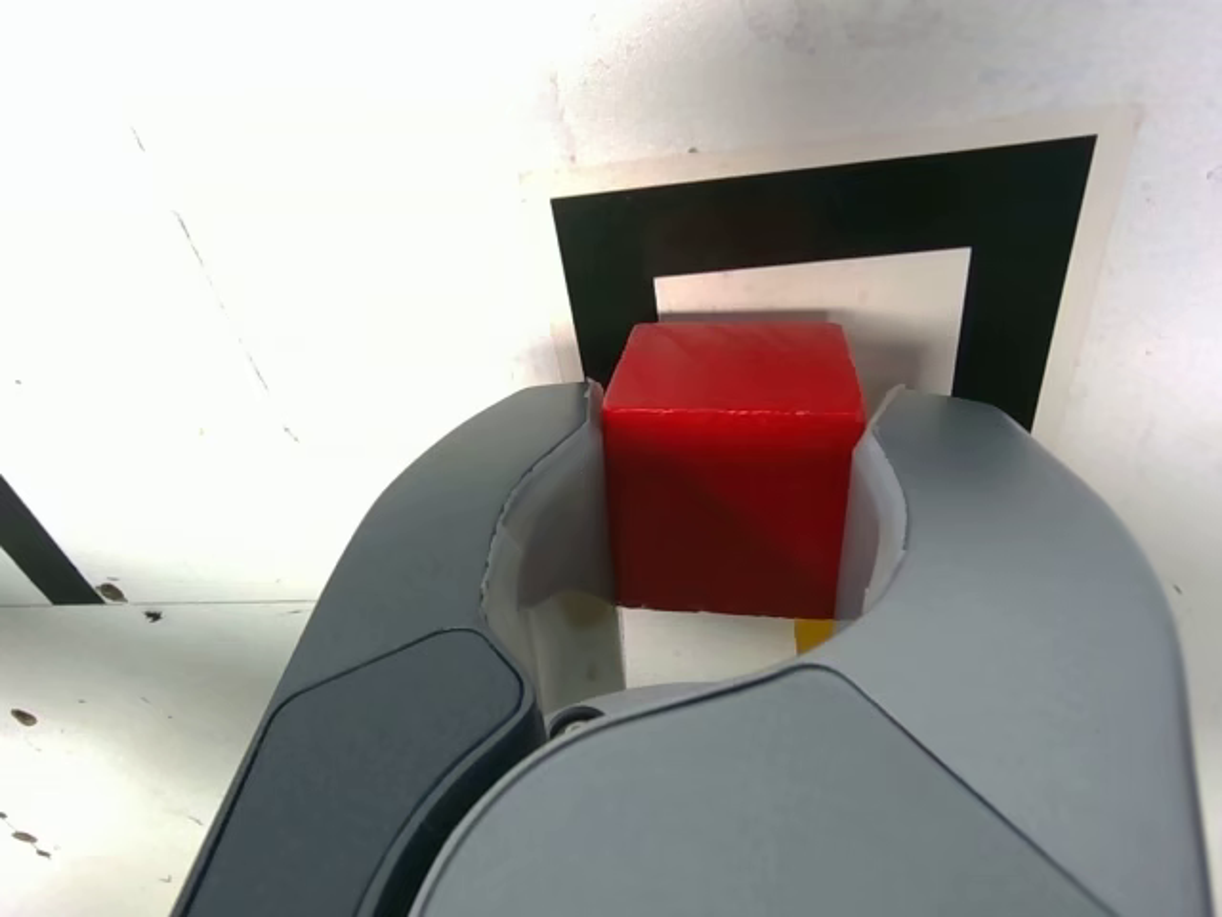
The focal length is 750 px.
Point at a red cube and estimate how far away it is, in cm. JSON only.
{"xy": [732, 419], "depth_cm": 10.9}
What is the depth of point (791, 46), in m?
0.124
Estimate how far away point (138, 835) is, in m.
0.340
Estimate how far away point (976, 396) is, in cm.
16.0
